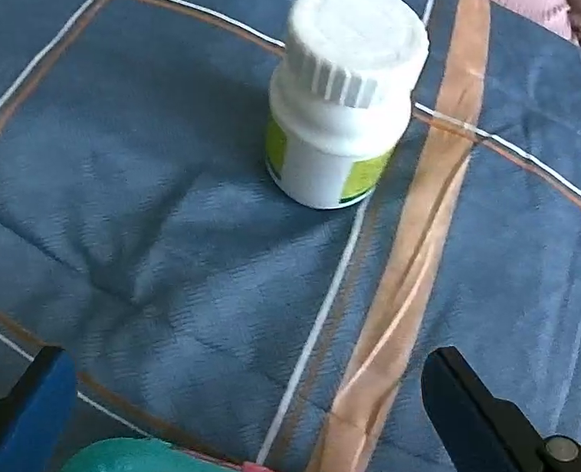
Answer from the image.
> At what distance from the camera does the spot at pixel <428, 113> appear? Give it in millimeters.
249 millimeters
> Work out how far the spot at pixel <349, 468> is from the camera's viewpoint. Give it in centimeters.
18.1 centimeters
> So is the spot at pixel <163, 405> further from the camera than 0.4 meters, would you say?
nope
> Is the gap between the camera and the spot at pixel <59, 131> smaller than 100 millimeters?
nope
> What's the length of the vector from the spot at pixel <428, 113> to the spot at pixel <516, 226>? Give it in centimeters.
7.8 centimeters
